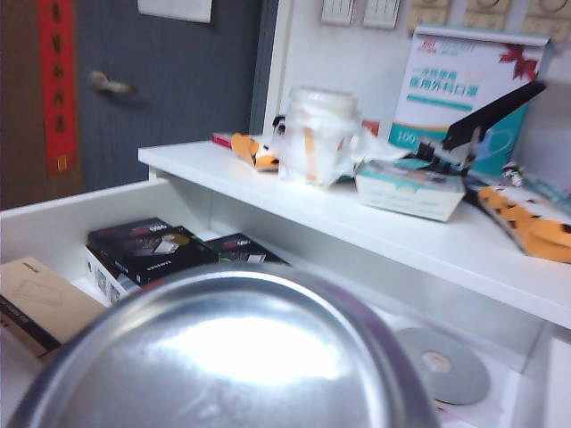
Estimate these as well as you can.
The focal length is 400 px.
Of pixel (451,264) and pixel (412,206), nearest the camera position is pixel (451,264).
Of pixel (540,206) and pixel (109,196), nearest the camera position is pixel (540,206).
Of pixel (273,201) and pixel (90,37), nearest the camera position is pixel (273,201).
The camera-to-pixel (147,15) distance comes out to 1127 mm.
